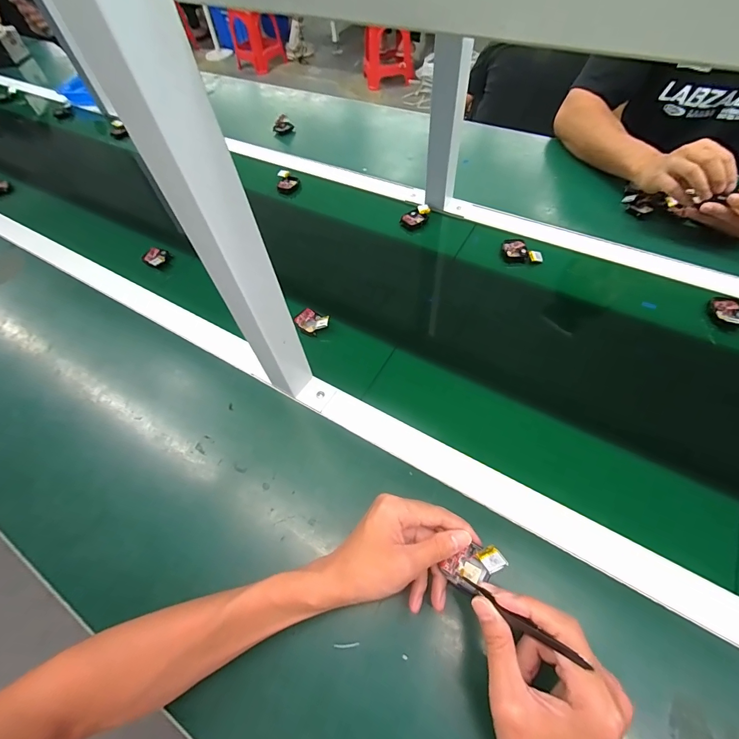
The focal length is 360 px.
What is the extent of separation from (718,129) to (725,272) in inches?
15.08

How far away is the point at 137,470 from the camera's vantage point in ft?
1.419

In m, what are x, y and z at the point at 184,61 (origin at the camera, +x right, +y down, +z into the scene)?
(-0.101, -0.169, 0.200)

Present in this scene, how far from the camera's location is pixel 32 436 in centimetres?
47.8

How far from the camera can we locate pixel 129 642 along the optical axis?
0.293m

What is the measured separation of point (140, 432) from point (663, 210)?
865 mm

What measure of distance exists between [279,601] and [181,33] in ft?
1.275

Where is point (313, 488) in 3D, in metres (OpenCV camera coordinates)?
(-0.063, 0.133, 0.406)

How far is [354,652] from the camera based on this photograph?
33.1 centimetres

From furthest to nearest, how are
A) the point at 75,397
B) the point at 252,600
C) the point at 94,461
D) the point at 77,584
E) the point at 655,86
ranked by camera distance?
1. the point at 655,86
2. the point at 75,397
3. the point at 94,461
4. the point at 77,584
5. the point at 252,600

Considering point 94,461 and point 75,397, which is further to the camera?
point 75,397

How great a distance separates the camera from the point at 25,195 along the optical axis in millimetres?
804

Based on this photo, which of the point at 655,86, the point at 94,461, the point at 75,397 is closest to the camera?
the point at 94,461

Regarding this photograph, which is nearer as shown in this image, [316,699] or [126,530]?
[316,699]

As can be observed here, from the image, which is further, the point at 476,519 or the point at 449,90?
the point at 449,90

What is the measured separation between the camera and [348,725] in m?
0.305

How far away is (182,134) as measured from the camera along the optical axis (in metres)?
0.214

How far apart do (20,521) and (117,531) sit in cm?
12.2

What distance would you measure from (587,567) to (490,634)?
0.448ft

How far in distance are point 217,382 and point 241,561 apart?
0.222 m

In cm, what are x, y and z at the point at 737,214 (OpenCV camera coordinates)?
(52.3, -22.0, 51.8)

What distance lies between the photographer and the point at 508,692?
0.814ft

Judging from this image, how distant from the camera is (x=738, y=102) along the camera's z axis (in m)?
0.656
